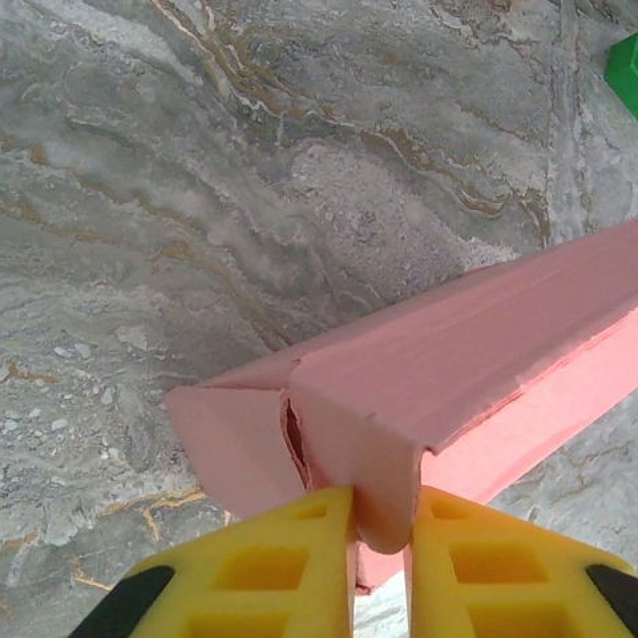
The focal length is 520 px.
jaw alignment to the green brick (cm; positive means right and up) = [+17.2, +7.1]
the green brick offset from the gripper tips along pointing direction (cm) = 31.2
